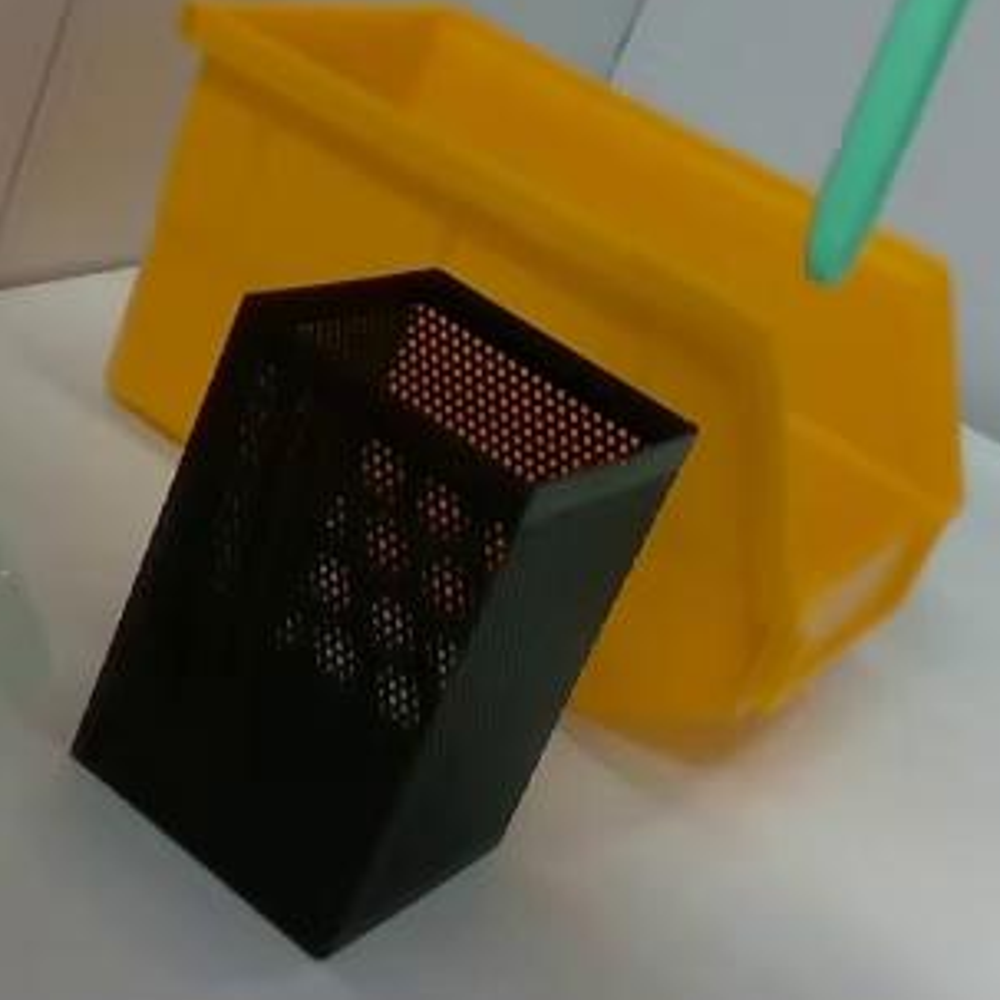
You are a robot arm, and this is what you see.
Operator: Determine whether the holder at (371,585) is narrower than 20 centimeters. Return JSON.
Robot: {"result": true}
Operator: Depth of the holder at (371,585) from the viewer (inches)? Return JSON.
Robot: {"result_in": 14.7}
